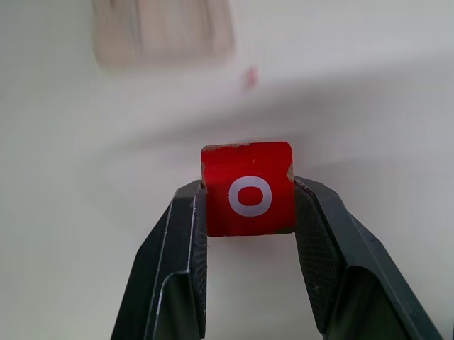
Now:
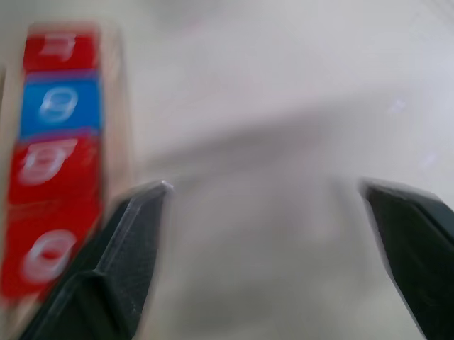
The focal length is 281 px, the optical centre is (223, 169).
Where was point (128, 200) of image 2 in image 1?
on the gripper
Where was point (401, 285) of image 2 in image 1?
on the gripper
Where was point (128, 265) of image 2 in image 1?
on the gripper
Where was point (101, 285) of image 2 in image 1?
on the gripper
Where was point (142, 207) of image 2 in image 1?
on the gripper
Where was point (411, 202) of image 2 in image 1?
on the gripper
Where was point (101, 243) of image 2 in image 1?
on the gripper
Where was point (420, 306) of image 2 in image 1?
on the gripper
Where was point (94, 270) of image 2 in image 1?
on the gripper
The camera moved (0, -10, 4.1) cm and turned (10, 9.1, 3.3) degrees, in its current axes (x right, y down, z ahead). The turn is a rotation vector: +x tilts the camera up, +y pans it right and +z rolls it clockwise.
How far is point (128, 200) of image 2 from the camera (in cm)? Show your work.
In image 1: it moves with the camera, so can't triangulate
Depth: about 7.7 cm
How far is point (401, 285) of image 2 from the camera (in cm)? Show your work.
In image 1: it moves with the camera, so can't triangulate
Depth: about 7.7 cm
